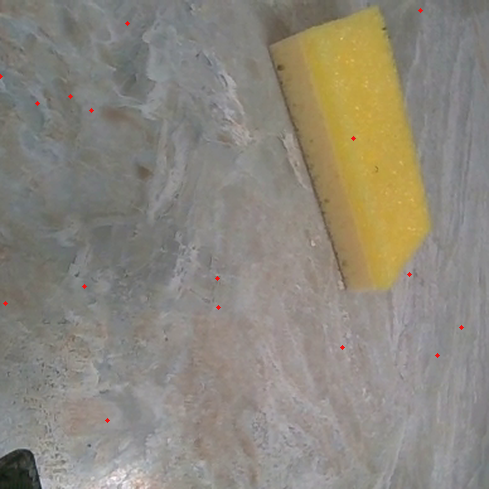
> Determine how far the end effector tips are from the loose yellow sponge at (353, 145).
15.2 cm
